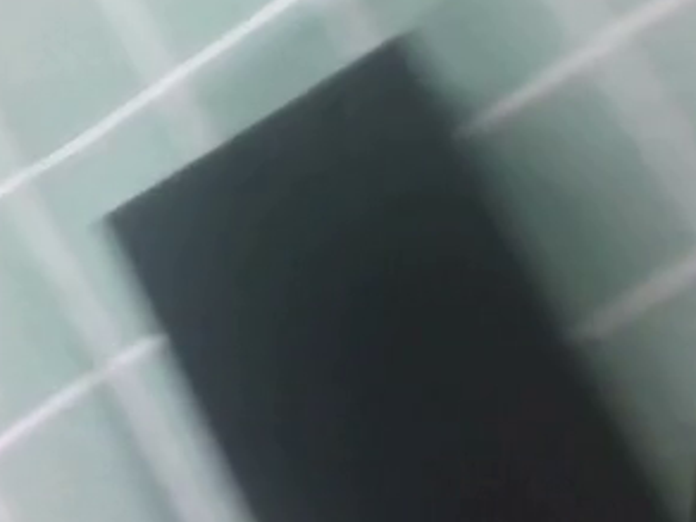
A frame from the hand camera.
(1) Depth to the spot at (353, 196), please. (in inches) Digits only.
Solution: 11.0
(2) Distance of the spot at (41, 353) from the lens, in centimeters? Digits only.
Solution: 31.9
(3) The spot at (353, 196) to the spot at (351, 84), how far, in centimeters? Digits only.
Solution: 2.3
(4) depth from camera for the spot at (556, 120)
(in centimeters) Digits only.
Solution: 30.4
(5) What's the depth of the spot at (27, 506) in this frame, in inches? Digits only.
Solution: 12.4
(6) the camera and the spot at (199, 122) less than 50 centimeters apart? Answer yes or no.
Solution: Yes
